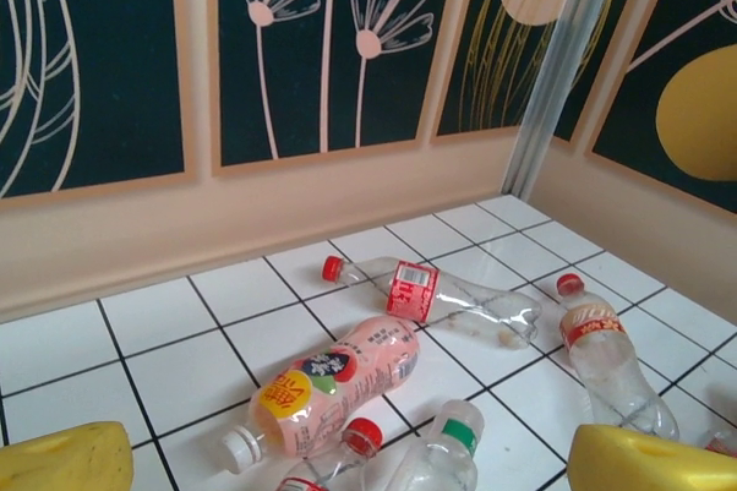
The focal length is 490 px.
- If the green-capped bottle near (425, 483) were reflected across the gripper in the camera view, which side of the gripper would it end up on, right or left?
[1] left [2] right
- 1
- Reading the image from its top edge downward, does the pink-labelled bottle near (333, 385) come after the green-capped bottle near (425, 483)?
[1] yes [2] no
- 2
